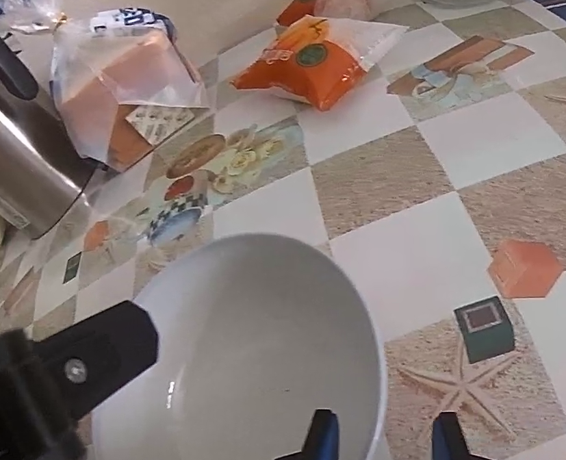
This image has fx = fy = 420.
Operator: Let me know the depth of point <91, 354>.
Robot: about 86 millimetres
Operator: I want to know how far the white bowl located at <250, 349> is from the camera.
Robot: about 162 millimetres
Operator: How far back from the lens is the worktop located at <510, 171>?
Robot: about 183 millimetres
Operator: Along the viewing direction, how far away is point <274, 10>?
Robot: about 426 millimetres
Operator: Looking at this photo, what's the depth of point <464, 352>?
Robot: about 143 millimetres
Operator: Where along the depth axis is point <263, 278>, counting from the camera?
Robot: about 156 millimetres
Operator: Estimate how far from the lens point <548, 248> is.
Robot: about 151 millimetres
Operator: Does point <171, 63> sit beyond the 200 millimetres mark from the camera?
Robot: yes
